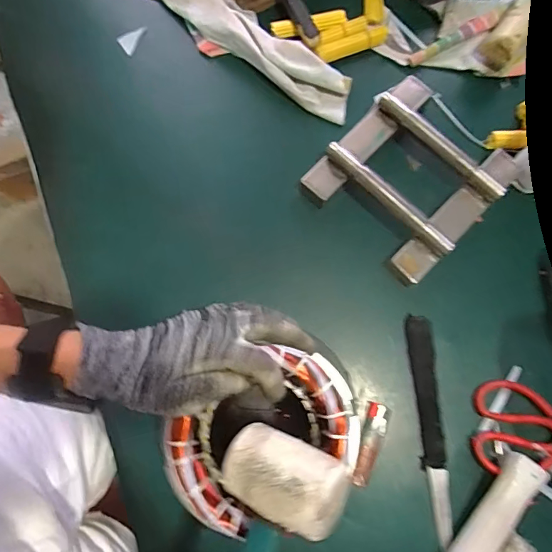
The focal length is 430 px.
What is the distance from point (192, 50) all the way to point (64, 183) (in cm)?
23.8

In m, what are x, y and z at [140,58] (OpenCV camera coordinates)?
(-0.176, -0.284, 0.564)

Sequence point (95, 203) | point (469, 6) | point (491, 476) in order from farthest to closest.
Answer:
1. point (469, 6)
2. point (95, 203)
3. point (491, 476)

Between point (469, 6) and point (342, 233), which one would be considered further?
point (469, 6)

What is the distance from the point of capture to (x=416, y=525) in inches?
17.37

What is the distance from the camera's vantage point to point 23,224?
1.239 meters

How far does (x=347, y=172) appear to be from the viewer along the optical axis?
49.3 centimetres

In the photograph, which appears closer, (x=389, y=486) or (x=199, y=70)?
(x=389, y=486)

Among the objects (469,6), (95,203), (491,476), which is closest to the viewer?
(491,476)

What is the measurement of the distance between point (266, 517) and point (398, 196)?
35.3cm

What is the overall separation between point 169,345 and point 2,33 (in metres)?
0.527

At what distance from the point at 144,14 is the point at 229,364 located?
502 mm

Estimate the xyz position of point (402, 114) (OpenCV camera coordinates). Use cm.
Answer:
(14.8, -18.8, 50.5)

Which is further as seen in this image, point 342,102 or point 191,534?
point 342,102

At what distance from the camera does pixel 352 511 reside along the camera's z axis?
1.499ft

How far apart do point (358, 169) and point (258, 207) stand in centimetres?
12.6

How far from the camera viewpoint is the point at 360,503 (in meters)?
0.458

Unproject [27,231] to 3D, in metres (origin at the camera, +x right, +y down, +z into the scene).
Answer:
(-0.709, -0.126, 1.235)

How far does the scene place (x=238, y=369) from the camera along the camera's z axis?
301 millimetres

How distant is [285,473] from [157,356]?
0.118 metres

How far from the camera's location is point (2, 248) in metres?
1.235

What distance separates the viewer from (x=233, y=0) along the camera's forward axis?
0.545 m

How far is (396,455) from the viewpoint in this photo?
464 millimetres
